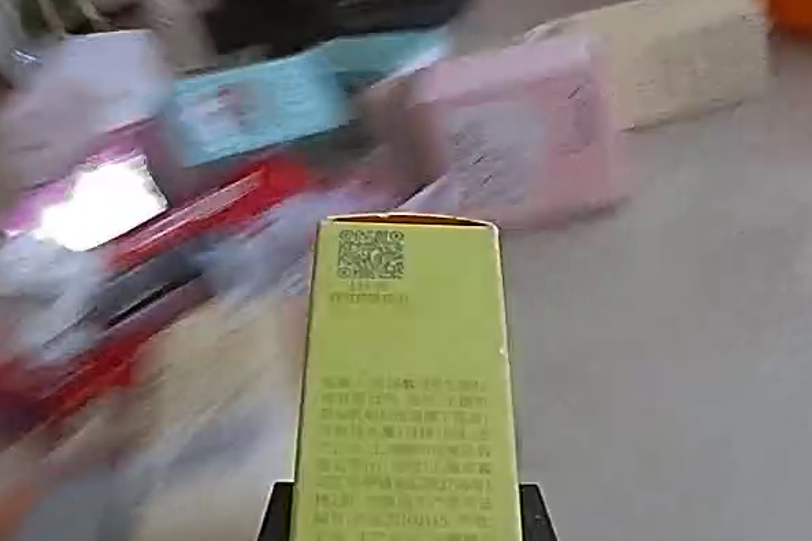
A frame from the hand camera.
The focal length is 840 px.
Edge to edge, the pink box located at 518,123 spans 0.082 m.
